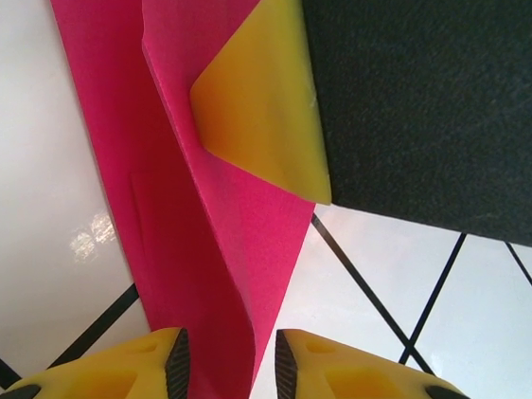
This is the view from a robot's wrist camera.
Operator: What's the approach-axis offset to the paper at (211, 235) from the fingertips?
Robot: 2.7 cm
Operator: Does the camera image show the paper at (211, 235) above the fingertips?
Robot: yes
